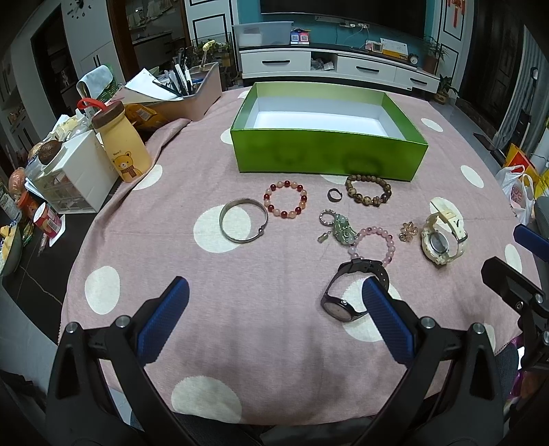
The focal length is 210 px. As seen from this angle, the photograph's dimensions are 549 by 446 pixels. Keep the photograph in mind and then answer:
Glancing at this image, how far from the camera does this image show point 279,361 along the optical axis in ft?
0.523

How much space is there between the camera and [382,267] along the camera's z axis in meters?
0.191

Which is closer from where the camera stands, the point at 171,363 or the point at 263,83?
the point at 171,363

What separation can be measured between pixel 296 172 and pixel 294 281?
0.524 feet

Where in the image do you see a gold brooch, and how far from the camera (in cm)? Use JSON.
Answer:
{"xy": [407, 232], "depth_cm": 22.0}

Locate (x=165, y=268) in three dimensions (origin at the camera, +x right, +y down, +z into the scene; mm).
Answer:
(-128, 60, 218)

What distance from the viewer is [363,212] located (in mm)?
254

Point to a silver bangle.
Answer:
(221, 221)

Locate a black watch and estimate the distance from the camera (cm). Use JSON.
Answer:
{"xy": [338, 305], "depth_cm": 16.3}

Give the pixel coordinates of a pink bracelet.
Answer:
[389,240]

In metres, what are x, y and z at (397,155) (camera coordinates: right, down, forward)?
(0.171, -0.085, 0.249)

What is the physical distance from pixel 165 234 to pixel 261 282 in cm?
14.1

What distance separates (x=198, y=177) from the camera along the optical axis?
306 mm

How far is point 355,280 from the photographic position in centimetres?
20.3

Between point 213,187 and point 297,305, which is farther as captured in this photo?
point 213,187

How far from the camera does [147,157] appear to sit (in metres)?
0.325

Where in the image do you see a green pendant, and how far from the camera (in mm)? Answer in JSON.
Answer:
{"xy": [341, 227], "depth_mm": 228}

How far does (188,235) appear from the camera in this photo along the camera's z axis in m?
0.245

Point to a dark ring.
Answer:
[334,194]

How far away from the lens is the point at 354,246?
0.731 feet

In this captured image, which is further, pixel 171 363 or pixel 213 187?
pixel 213 187

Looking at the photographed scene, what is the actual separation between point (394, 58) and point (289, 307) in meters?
2.330

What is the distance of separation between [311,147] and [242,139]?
0.089 meters
